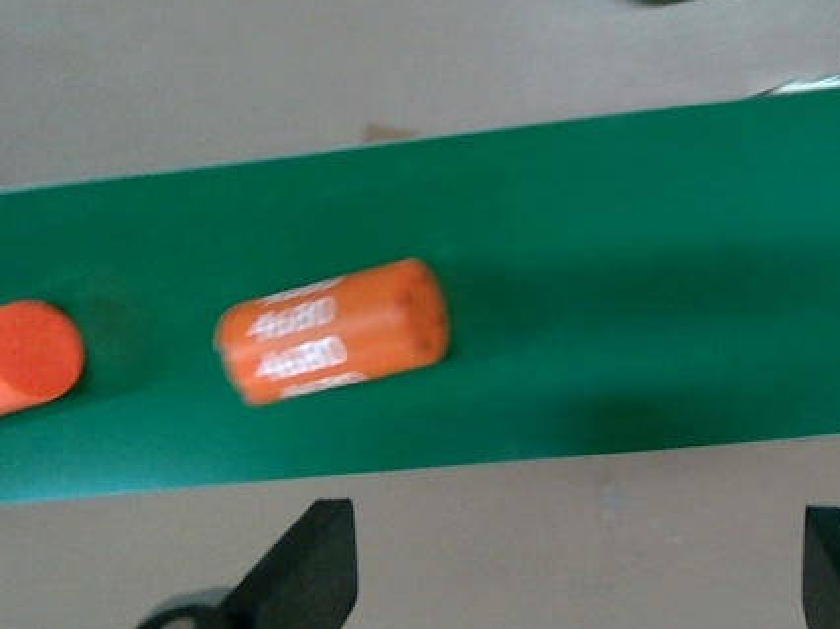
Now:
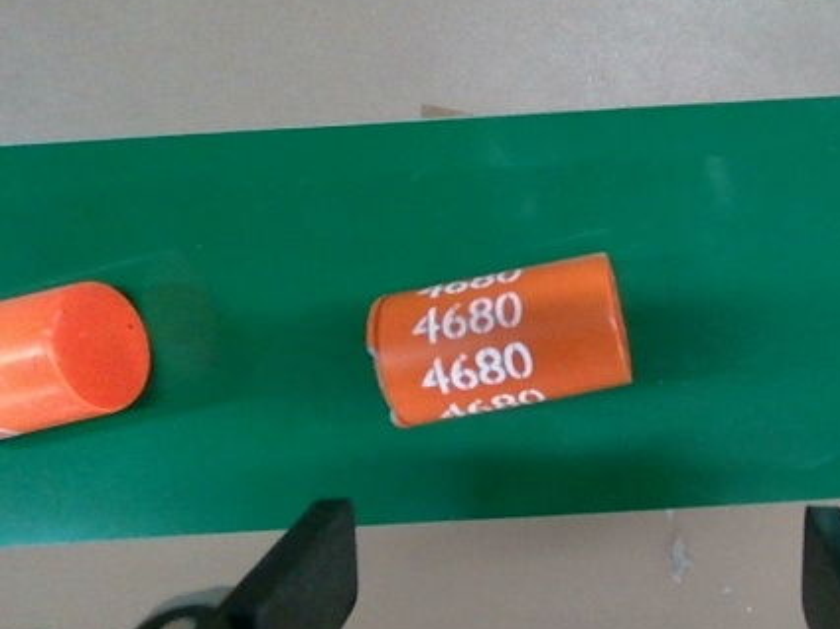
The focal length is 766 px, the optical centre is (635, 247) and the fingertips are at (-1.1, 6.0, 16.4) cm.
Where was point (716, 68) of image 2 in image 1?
[612, 74]
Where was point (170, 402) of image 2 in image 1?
[99, 390]
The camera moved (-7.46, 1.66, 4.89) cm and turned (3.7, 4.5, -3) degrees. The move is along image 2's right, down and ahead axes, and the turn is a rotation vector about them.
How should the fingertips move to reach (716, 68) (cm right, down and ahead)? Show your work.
In image 1: (612, 74)
Lens distortion: small
With the camera's turn undone = (612, 74) rotated by (-3.7, -4.5, 3) degrees = (560, 122)
Disparity in x = 560 − 716 = -156 px
Pixels from centre = 560 − 635 = -75 px
Depth = (focal length × move right − pixels from centre × move ahead) / disparity = (766 × (-7.46) − (-75) × 4.89) / (-156) = (-5714.36 − (-366.75)) / (-156) = -5347.61 / (-156) = 34.3 cm
Right of the camera = (x − centre x) × depth / focal length = (716 − 635) × 34.3 / 766 = 3.6 cm
Down from the camera = (y − centre y) × depth / focal length = (68 − 247) × 34.3 / 766 = -8.0 cm
From the fingertips = (right, down, depth) − fingertips = (3.6, -8.0, 34.3) − (-1.1, 6.0, 16.4) = (4.7, -14.0, 17.9) cm
If I closed now, would that point be between the fingertips? no
